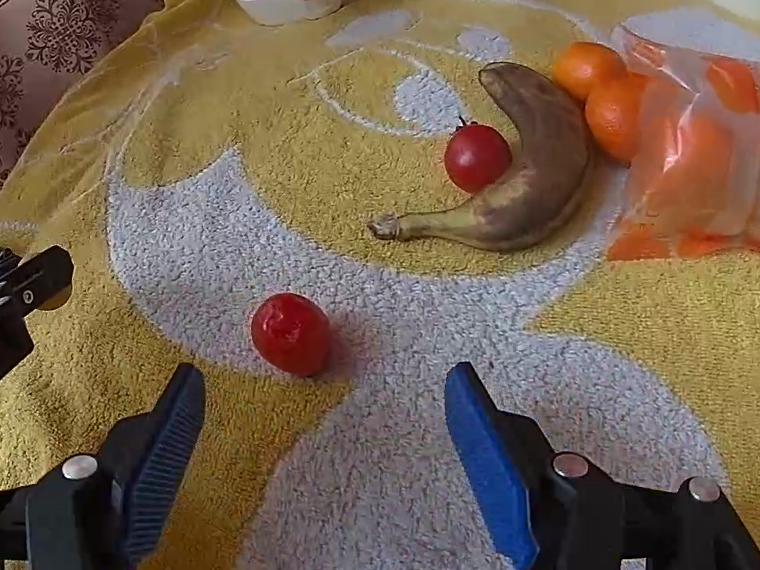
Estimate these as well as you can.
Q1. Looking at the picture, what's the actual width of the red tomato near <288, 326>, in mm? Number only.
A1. 29

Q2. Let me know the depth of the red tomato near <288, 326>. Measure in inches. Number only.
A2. 6.2

